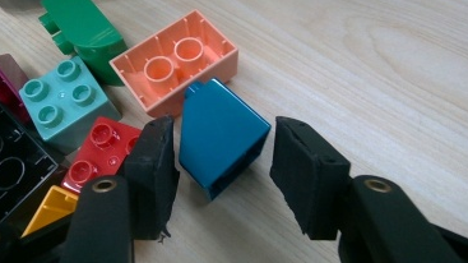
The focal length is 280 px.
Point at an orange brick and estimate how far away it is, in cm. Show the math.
Location: (177, 63)
Opposite edges: (134, 95), (222, 34)
Size in the image = √((222 - 134)² + (95 - 34)²) = 107 px
Real size ≈ 4.7 cm
Depth = focal length · real size / size in the image = 280 · 4.7 / 107 = 12.3 cm
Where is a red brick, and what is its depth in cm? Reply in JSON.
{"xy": [98, 152], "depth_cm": 11.1}
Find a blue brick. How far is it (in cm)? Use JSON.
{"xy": [221, 134], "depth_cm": 8.7}
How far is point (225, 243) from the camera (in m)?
0.110
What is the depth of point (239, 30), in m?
0.154
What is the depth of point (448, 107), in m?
0.126
